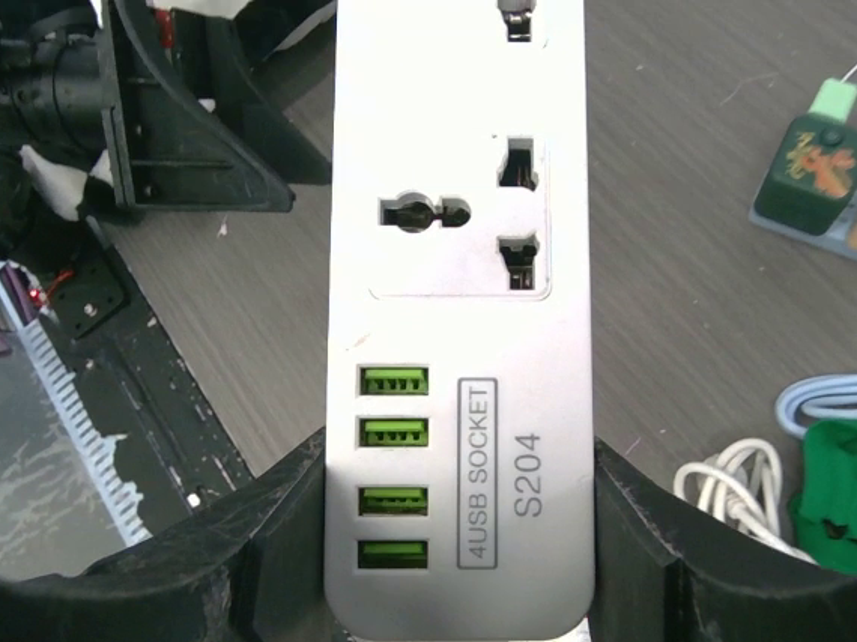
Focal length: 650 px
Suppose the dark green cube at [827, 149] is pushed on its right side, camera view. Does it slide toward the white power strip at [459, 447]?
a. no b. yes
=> b
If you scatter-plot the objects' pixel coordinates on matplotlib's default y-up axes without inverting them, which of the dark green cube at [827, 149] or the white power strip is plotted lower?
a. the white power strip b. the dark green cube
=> b
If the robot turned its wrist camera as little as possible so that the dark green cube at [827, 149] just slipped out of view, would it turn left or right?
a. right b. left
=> b
